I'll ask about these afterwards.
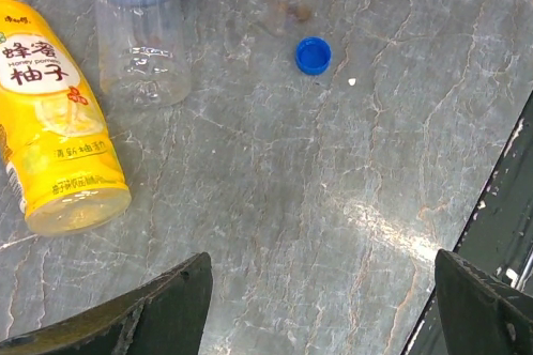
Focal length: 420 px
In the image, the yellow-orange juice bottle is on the left.
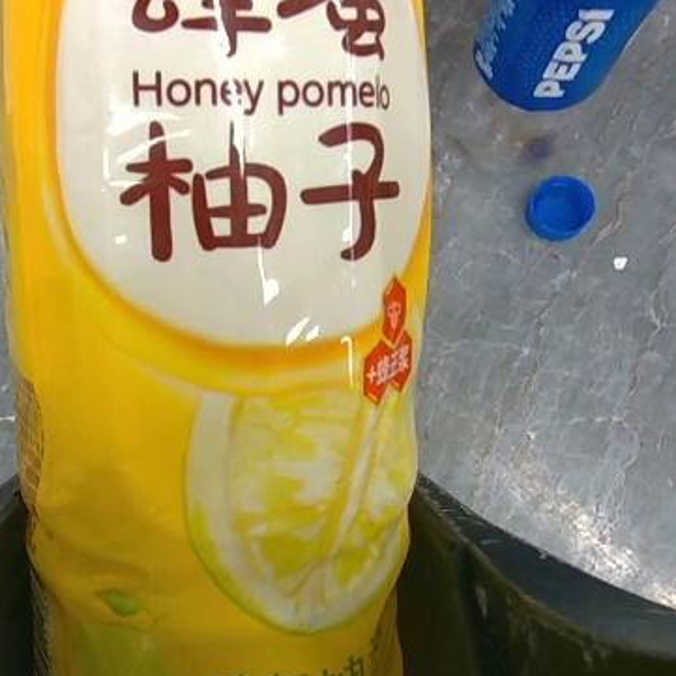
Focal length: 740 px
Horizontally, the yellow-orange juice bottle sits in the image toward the left.
